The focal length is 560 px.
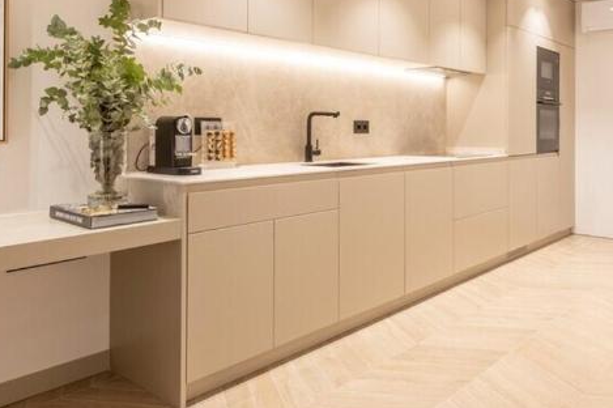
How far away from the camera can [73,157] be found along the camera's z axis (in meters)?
2.83

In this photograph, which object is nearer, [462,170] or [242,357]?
[242,357]

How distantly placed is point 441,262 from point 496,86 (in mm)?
1807

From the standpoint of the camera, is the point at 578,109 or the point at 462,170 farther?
the point at 578,109

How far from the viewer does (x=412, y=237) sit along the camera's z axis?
3.70 m

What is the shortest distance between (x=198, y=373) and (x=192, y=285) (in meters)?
0.39

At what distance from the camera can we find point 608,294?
156 inches

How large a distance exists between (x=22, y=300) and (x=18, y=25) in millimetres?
1227

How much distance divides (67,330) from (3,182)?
76 cm

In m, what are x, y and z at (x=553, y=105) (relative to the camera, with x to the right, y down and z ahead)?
(2.54, -1.01, 5.44)

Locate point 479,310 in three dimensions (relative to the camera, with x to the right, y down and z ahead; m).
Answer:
(1.15, 0.68, 3.72)

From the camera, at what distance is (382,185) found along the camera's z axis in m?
3.42

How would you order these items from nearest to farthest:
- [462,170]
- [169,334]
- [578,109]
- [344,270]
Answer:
1. [169,334]
2. [344,270]
3. [462,170]
4. [578,109]

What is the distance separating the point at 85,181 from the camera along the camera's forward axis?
2.89m

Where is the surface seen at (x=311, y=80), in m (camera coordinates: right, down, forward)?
(0.05, -0.86, 3.80)

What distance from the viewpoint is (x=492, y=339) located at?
10.6ft

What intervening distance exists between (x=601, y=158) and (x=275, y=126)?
412cm

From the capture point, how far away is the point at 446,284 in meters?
4.16

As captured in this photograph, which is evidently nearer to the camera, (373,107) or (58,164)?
(58,164)

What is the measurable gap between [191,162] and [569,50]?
4.79 metres

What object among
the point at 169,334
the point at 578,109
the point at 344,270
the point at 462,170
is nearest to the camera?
the point at 169,334

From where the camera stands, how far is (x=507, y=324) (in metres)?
3.43

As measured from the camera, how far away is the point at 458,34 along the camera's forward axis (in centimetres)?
448
